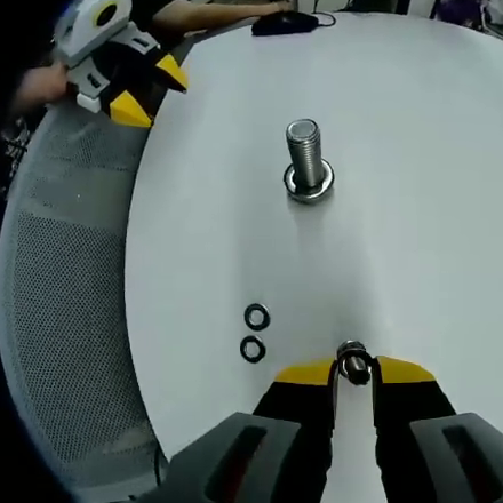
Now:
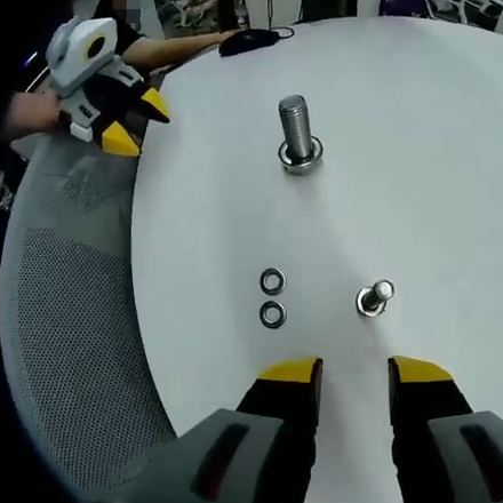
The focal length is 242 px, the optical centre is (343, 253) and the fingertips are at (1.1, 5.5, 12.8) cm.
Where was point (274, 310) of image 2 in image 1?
[254, 345]
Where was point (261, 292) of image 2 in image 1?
[244, 325]
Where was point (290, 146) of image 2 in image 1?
[298, 173]
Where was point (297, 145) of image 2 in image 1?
[305, 174]
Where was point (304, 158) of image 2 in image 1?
[311, 188]
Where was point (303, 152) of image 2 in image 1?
[311, 182]
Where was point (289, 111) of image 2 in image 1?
[299, 142]
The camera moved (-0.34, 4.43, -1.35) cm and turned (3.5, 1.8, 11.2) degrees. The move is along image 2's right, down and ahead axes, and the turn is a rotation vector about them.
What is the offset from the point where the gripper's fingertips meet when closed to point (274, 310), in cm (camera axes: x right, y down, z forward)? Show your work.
In image 1: (254, 345)
Lens distortion: too large to triangulate
Depth by eye ≈ 16.2 cm
Right of the camera ≈ -4.9 cm
Down from the camera ≈ 4.0 cm
Offset = (right, down, depth) - fingertips = (-4.9, 4.0, 16.2) - (1.1, 5.5, 12.8) = (-6.0, -1.5, 3.4) cm
Is that point where the fingertips would close? no
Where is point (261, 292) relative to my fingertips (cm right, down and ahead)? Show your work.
In image 1: (244, 325)
Lens distortion: too large to triangulate
Depth by eye ≈ 16.6 cm
Right of the camera ≈ -5.9 cm
Down from the camera ≈ 2.8 cm
Offset = (right, down, depth) - fingertips = (-5.9, 2.8, 16.6) - (1.1, 5.5, 12.8) = (-7.0, -2.7, 3.8) cm
Is that point where the fingertips would close? no
